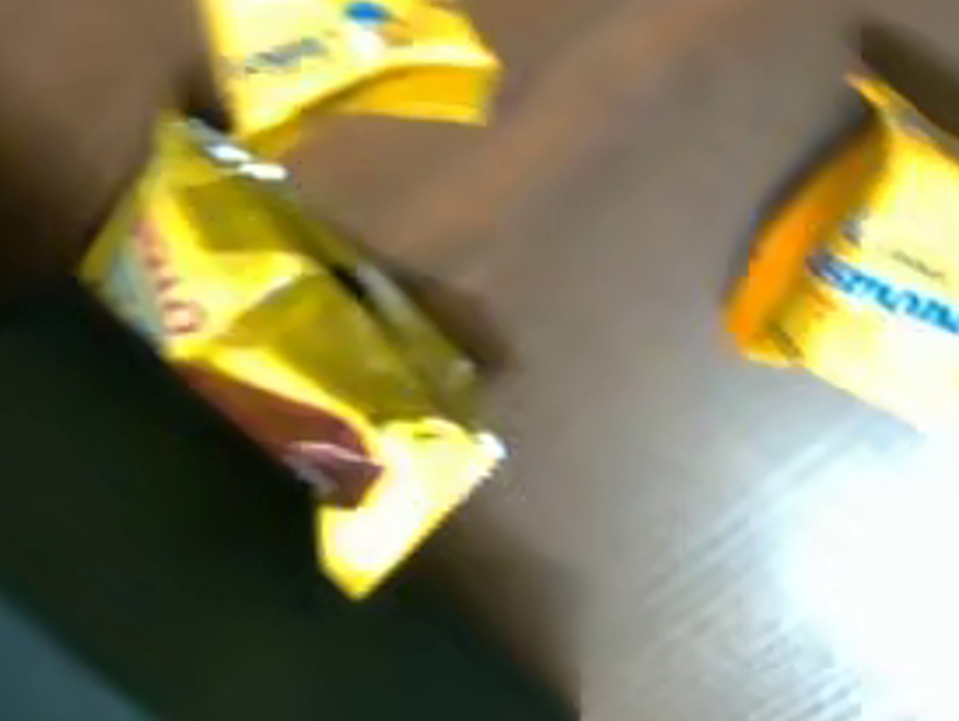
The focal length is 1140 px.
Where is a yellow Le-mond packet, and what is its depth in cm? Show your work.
Location: (267, 309)
Opposite edges: (129, 197), (445, 514)
Span in the image = √((445 − 129)² + (514 − 197)²) = 448 px
True span ≈ 9.8 cm
Distance = focal length × true span ÷ span in the image = 1140 × 9.8 ÷ 448 = 24.9 cm
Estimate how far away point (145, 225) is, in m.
0.244
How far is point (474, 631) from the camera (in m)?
0.300
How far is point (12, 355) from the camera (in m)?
0.258
